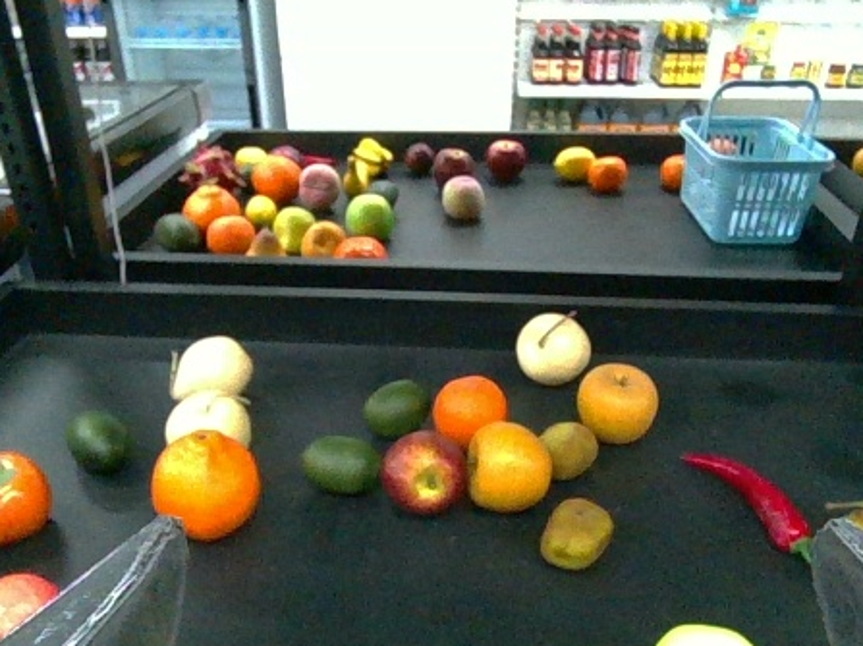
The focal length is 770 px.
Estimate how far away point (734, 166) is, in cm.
148.9
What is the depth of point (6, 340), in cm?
103.9
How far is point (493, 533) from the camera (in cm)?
73.1
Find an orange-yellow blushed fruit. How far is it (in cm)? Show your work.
Position in the image: (508, 465)
Opposite edges: (510, 421), (510, 513)
Size in the image = 513 - 421 = 92 px
Physical size ≈ 9.0 cm
Distance = focal length · physical size / size in the image = 770 · 9.0 / 92 = 75.3 cm
